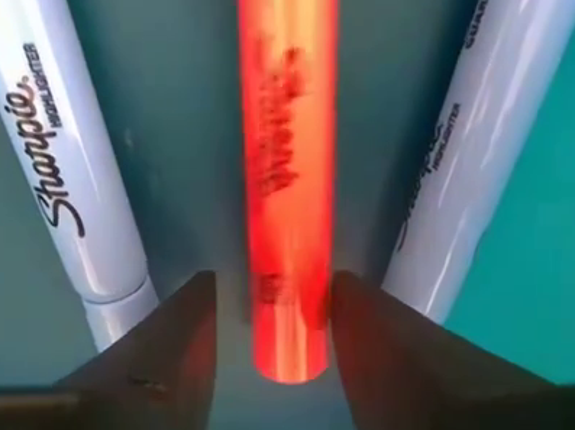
Determine whether the red marker @ column 287, row 152 is within 0.6 in of the end-effector fingertips. Answer yes or no. No.
